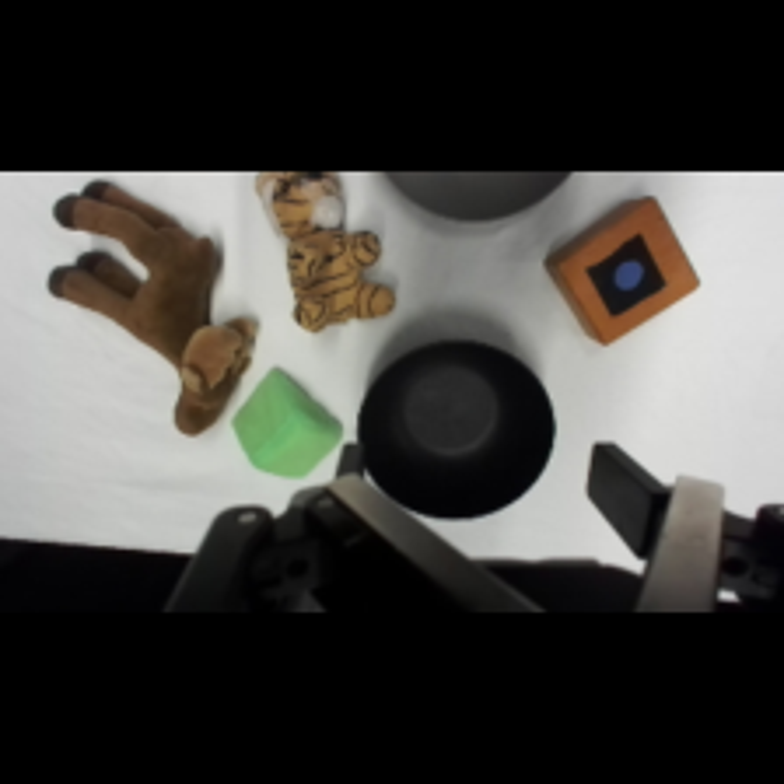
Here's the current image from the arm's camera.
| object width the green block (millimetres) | 97 |
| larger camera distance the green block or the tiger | green block |
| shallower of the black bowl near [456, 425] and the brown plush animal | brown plush animal |
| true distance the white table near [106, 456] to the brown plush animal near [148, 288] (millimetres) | 225 |
